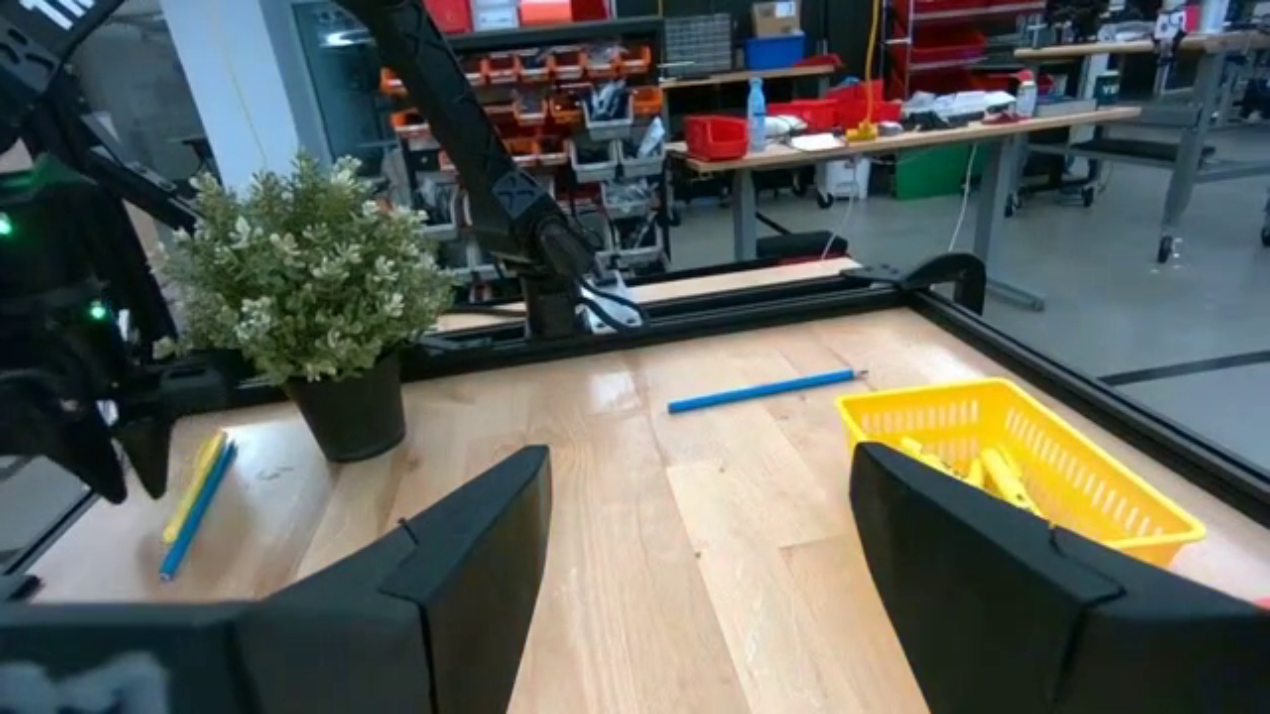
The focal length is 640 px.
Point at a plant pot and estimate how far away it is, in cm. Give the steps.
Location: (350, 407)
Endpoints: (309, 425), (400, 399)
Size in pixels = √((400 − 309)² + (425 − 399)²) = 95 px
True size ≈ 6.7 cm
Distance = focal length × true size ÷ size in pixels = 640 × 6.7 ÷ 95 = 45.1 cm
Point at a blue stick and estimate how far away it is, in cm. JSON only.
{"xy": [836, 377], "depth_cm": 53.9}
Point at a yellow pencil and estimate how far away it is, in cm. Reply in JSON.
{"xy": [213, 445], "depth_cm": 51.8}
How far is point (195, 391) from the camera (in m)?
0.394
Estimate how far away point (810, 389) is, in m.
0.532
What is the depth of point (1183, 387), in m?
2.102
